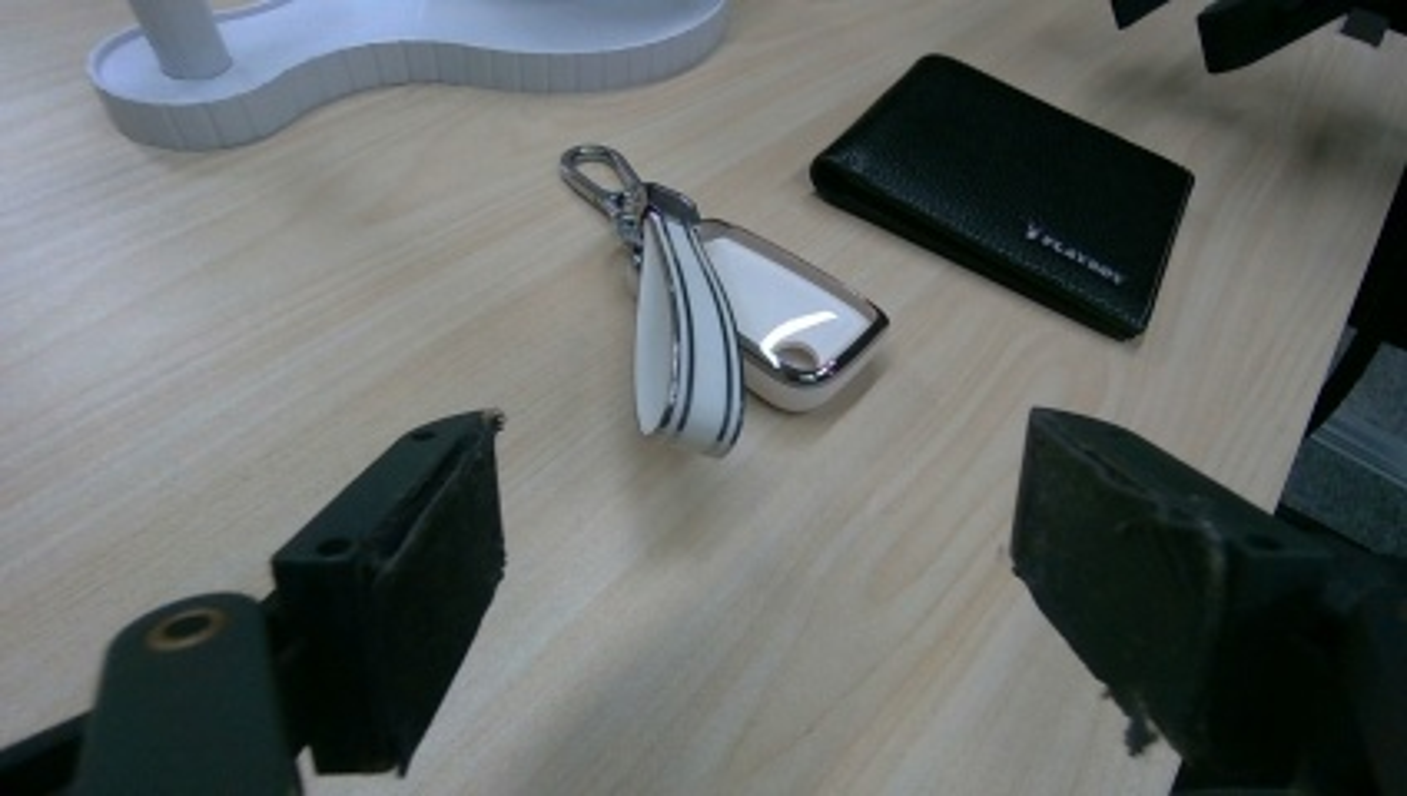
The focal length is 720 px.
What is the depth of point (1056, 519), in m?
0.086
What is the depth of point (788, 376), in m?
0.179
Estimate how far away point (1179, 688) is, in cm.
6.5
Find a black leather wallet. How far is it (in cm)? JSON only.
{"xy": [963, 164], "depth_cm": 24.7}
